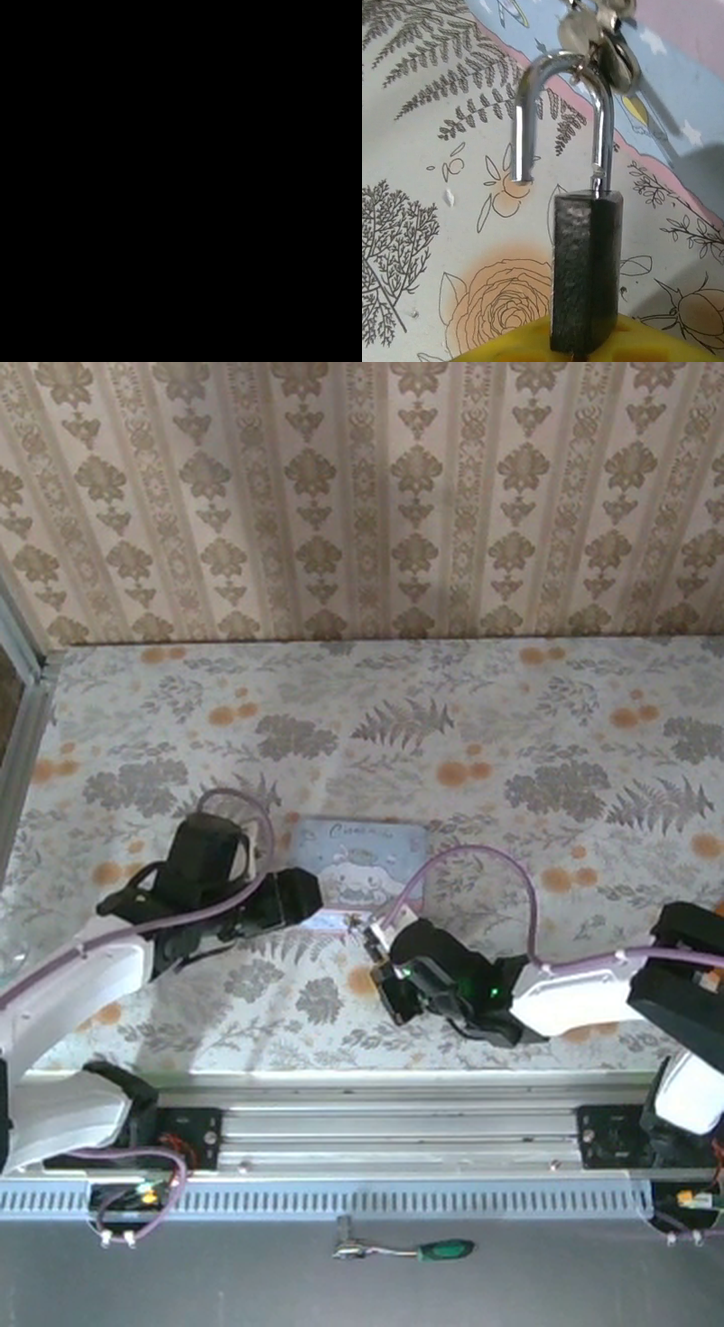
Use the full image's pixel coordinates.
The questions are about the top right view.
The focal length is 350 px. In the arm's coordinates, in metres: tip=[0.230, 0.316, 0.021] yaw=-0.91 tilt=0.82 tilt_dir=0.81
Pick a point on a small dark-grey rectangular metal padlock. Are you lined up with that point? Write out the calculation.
Small dark-grey rectangular metal padlock: at (587, 268)
Spot straight below the gripper: (584, 330)
Error right in the image ≈ 0.007 m
Error up in the image ≈ 0.010 m
Image right, in the arm's axes = (cos(yaw), sin(yaw)) = (cos(-0.91), sin(-0.91)) = (0.614, -0.790)
Image up, in the arm's axes = (-sin(yaw), cos(yaw)) = (0.790, 0.614)
Move = error right × image right + error up × image up = 0.007 × (0.614, -0.790) + 0.010 × (0.790, 0.614) = (0.012, 0.001) m
New position = tip + move = (0.230, 0.316) + (0.012, 0.001) = (0.242, 0.317) m
Length of the move = √(0.012² + 0.001²) = 0.012 m
Lined up (within 0.02 m)? 0.012 < 0.02, so yes
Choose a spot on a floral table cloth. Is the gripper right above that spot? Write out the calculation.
Floral table cloth: at (367, 251)
Spot straight below the gripper: (584, 330)
Error right in the image ≈ -0.075 m
Error up in the image ≈ 0.026 m
Image right, in the arm's axes = (cos(yaw), sin(yaw)) = (cos(-0.91), sin(-0.91)) = (0.614, -0.790)
Image up, in the arm's axes = (-sin(yaw), cos(yaw)) = (0.790, 0.614)
Move = error right × image right + error up × image up = -0.075 × (0.614, -0.790) + 0.026 × (0.790, 0.614) = (-0.026, 0.075) m
New position = tip + move = (0.230, 0.316) + (-0.026, 0.075) = (0.204, 0.391) m
Length of the move = √((-0.026)² + 0.075²) = 0.079 m
Lined up (within 0.02 m)? 0.079 ≥ 0.02, so no
